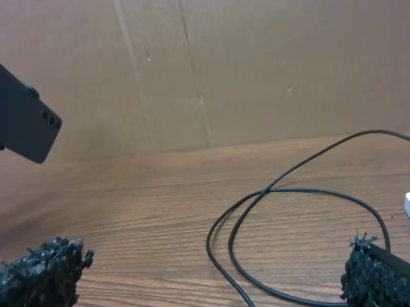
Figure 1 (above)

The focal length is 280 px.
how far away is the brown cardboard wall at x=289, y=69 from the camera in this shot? 55.3 cm or so.
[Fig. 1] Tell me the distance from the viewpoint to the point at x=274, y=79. It's about 56.8 cm away.
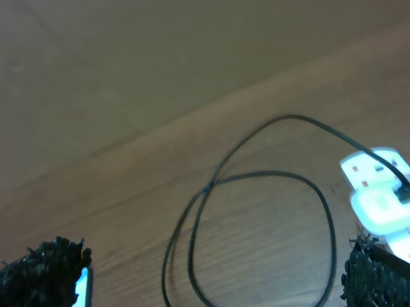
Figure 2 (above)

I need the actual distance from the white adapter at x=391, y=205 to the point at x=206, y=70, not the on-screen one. Somewhere around 37.5 cm.
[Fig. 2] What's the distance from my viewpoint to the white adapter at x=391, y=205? The depth is 24.8 cm.
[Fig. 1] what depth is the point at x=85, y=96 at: It's about 68.9 cm away.
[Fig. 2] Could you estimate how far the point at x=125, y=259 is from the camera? It's roughly 42.5 cm from the lens.
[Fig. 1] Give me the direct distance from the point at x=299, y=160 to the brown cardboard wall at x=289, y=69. It comes to 18.7 cm.
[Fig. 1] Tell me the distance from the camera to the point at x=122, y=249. The point at x=122, y=249 sits about 40.4 cm away.
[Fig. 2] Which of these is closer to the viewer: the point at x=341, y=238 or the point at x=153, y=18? The point at x=341, y=238 is closer to the camera.
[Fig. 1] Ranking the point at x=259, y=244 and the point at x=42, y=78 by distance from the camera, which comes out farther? It's the point at x=42, y=78.
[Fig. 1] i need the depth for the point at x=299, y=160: Close to 52.1 cm.
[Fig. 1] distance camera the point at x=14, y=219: Close to 55.3 cm.
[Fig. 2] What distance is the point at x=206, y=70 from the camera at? I'd say 51.3 cm.
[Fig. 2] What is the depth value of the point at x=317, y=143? Somewhere near 39.3 cm.
